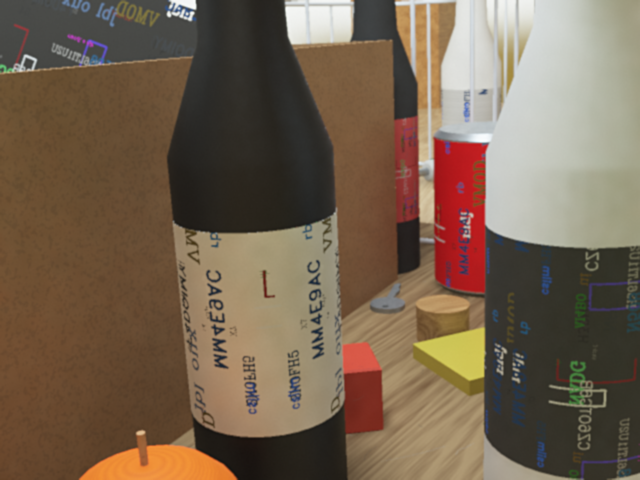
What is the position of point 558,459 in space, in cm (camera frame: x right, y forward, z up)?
(7.4, 24.5, -6.9)

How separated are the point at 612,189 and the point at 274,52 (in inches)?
4.57

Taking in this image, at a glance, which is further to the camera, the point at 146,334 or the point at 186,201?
the point at 146,334

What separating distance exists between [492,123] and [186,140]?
33.4cm

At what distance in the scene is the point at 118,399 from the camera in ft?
1.06

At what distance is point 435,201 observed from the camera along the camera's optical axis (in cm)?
53.8

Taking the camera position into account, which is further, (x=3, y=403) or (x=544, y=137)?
(x=3, y=403)

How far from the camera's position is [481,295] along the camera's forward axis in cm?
52.4

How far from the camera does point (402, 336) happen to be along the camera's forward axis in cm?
46.8

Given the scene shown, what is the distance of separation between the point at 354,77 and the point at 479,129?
0.315 ft

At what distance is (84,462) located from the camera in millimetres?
310

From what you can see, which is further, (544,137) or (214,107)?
(214,107)

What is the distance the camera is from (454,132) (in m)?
0.51

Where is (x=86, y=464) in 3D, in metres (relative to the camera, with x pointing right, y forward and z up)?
(-0.093, 0.312, -0.089)

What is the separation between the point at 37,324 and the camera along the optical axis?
0.28 m

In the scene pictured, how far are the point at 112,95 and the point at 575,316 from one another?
19.1 cm

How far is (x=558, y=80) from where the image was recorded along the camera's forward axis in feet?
0.74
